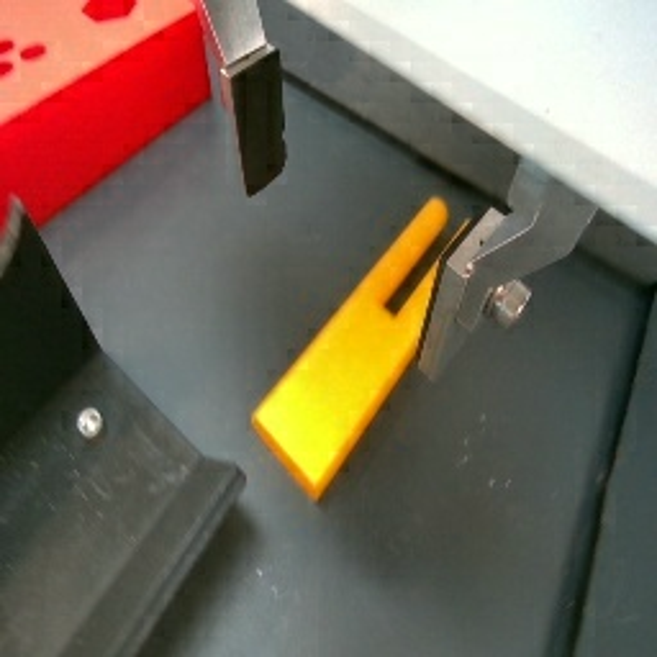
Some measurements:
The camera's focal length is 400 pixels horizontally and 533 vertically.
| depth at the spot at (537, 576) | 16.3 centimetres |
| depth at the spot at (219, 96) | 31.0 centimetres |
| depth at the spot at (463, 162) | 26.2 centimetres |
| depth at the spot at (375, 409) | 18.5 centimetres |
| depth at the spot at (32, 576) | 15.1 centimetres |
